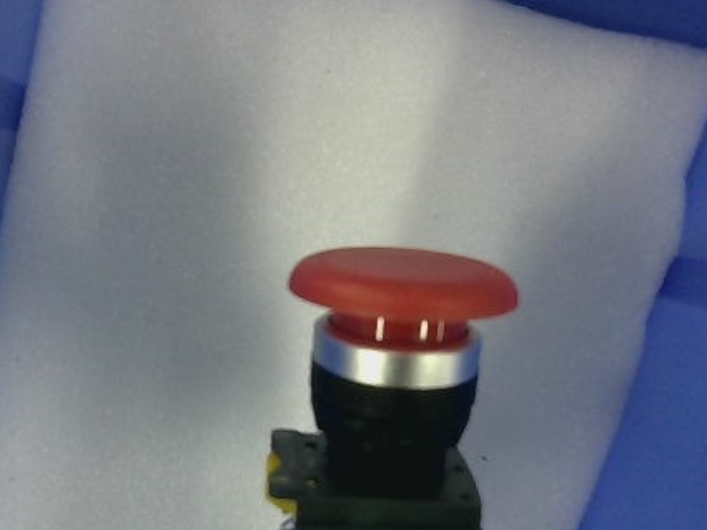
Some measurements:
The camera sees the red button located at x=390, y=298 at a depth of 13 centimetres.
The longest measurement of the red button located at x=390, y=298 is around 4 centimetres.
